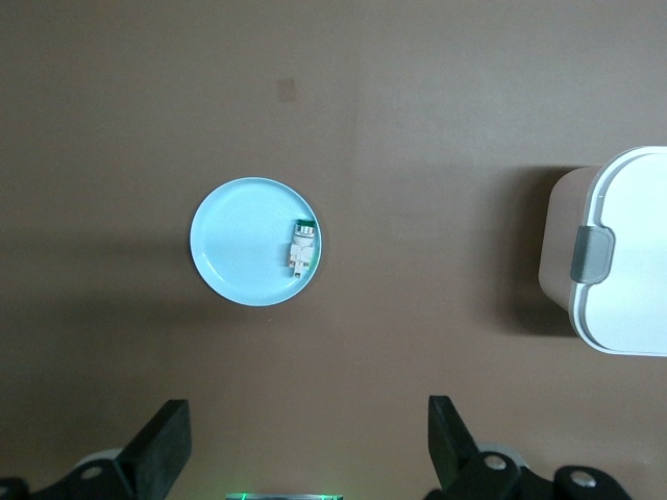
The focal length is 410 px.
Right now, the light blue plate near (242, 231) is 45 centimetres from the gripper tips.
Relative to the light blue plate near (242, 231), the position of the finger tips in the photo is lower.
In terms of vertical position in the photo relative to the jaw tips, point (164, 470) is further down.
